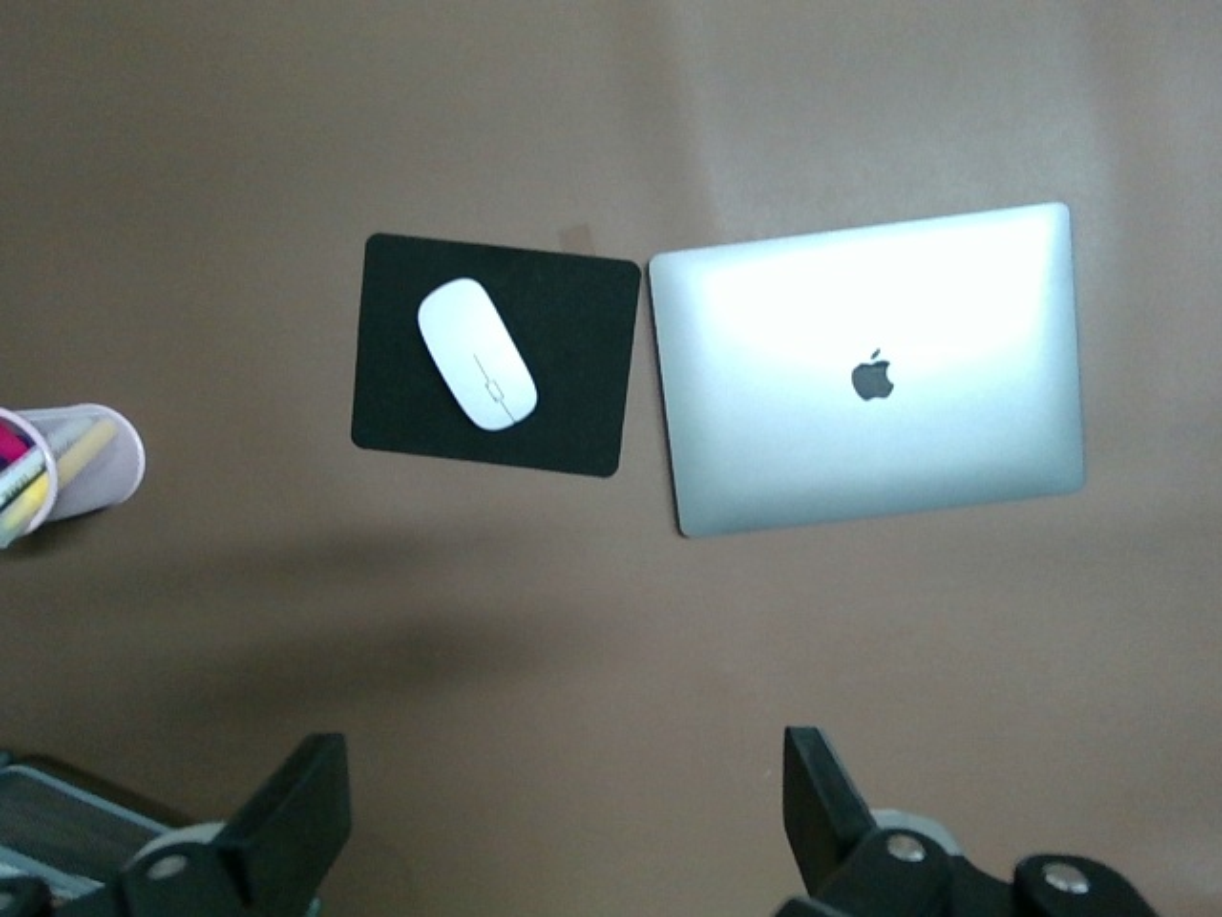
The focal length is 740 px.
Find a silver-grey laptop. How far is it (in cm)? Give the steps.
Pixel: (875, 371)
Edges: (665, 395), (1076, 346)
Size in pixels = √((1076 - 665)² + (395 - 346)²) = 414 px
Actual size ≈ 30.1 cm
Distance from the camera = focal length · actual size / size in pixels = 740 · 30.1 / 414 = 53.8 cm
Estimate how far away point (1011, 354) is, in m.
0.535
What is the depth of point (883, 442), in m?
0.546
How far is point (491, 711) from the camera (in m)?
0.587
